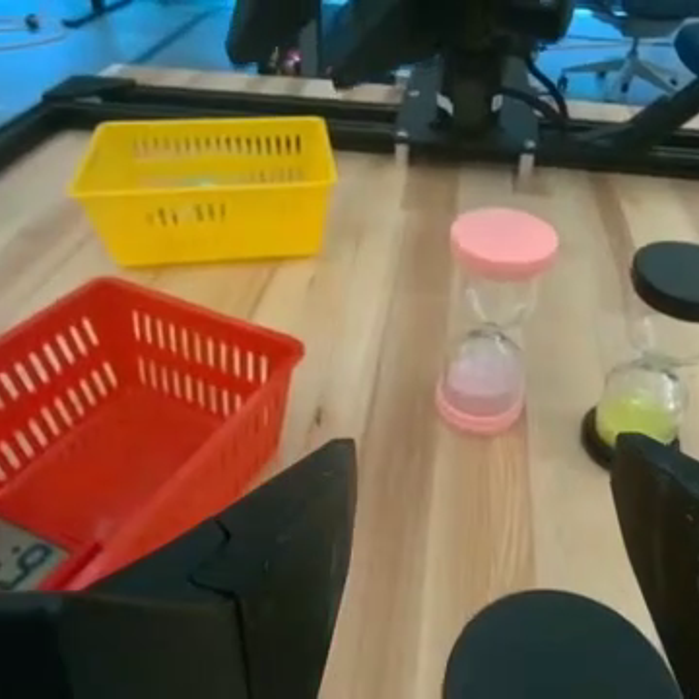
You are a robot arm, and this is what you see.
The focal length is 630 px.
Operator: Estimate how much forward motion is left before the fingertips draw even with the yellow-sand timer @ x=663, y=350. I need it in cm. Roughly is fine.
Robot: Still 14cm.
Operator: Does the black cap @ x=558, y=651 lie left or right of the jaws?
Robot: Going by the photo, right.
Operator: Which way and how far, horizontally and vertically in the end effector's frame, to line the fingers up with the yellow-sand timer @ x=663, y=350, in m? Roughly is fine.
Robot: You'd move 0.08m right and 0.03m down.
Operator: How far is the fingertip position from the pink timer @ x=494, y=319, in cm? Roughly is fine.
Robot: roughly 17cm
